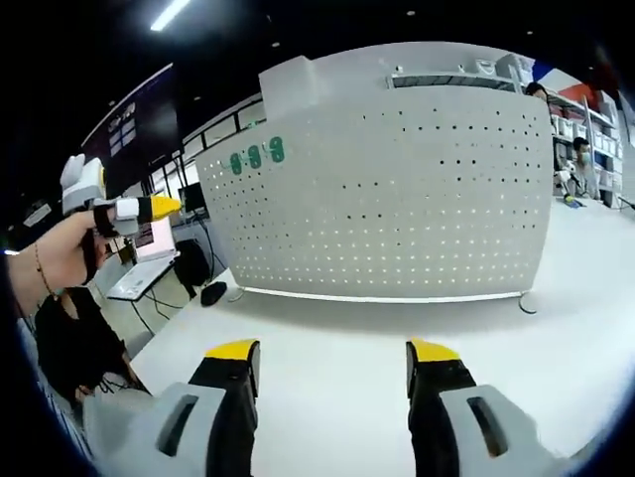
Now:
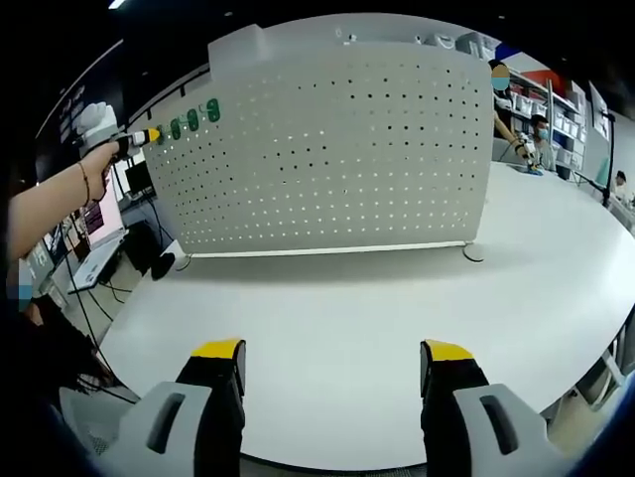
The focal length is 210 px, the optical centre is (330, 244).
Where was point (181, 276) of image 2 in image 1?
[231, 307]
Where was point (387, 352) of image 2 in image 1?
hidden
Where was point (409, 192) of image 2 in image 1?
[468, 243]
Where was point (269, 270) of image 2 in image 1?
[323, 314]
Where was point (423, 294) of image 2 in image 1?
[474, 348]
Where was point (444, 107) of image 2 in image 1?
[503, 153]
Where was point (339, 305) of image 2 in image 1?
[392, 356]
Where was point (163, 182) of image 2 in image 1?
[220, 215]
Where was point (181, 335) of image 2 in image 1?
hidden
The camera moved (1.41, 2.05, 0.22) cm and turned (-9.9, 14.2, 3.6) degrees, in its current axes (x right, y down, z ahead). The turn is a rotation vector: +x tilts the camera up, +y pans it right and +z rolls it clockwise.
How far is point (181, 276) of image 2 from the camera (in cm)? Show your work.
Match in image 1: (231, 307)
Lens distortion: too large to triangulate
Depth by eye ≈ 41.7 cm
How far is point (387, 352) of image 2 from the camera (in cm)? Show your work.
Match in image 1: hidden, so can't triangulate
Depth by eye ≈ 23.7 cm
